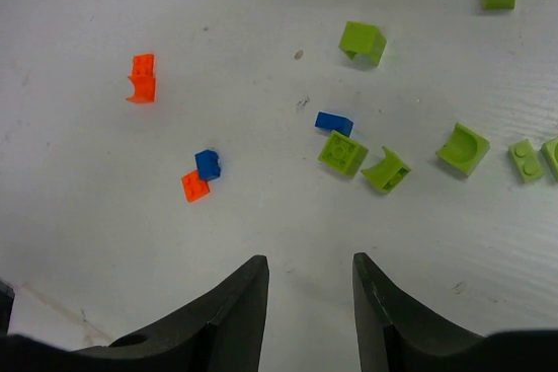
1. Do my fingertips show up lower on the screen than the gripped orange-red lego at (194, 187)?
yes
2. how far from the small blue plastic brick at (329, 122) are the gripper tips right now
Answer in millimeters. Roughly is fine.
78
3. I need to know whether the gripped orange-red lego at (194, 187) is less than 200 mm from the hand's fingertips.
yes
